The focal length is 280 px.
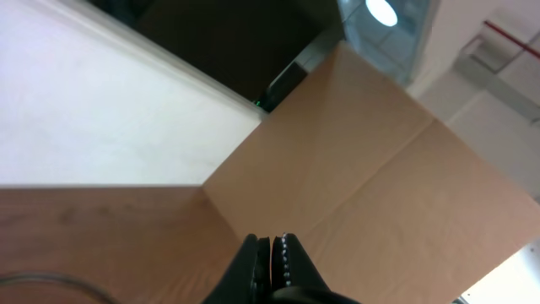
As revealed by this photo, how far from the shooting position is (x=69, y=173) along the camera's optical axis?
60.7 centimetres

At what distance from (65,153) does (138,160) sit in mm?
189

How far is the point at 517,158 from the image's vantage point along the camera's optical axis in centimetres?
282.8

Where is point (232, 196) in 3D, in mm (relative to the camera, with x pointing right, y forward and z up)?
(-152, 1054, -169)

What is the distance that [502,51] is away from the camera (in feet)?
8.56

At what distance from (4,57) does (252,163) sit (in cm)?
74.0

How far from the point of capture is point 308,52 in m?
1.01

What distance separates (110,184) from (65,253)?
0.24 metres

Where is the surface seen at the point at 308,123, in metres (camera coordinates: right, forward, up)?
(0.128, 0.968, 0.101)

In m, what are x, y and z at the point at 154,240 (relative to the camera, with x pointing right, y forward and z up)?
(-0.305, 0.709, -0.229)

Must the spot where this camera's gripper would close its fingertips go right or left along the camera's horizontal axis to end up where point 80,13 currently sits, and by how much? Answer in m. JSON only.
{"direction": "left", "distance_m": 0.288}

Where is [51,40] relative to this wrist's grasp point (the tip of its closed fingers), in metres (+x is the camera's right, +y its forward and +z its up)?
(-0.327, 0.306, 0.200)

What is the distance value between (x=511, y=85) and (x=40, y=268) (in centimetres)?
370.0

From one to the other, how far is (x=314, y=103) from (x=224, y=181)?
45.5cm

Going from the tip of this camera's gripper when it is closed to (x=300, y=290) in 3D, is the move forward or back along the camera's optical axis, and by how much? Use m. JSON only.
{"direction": "back", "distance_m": 0.035}

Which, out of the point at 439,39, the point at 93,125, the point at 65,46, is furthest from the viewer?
the point at 439,39

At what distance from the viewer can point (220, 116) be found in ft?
2.74

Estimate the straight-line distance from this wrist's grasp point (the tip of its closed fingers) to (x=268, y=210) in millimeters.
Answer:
919

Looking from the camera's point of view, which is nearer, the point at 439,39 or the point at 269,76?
the point at 269,76

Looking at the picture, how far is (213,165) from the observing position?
1.05 meters

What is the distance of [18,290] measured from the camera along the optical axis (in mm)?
423

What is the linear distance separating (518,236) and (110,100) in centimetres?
106.8

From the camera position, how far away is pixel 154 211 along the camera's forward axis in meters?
0.79

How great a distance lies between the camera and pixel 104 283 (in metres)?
0.53

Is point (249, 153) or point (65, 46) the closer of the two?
point (65, 46)

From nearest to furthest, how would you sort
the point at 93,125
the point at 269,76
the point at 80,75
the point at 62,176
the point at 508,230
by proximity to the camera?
1. the point at 80,75
2. the point at 93,125
3. the point at 62,176
4. the point at 508,230
5. the point at 269,76

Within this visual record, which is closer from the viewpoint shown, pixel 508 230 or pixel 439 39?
pixel 508 230
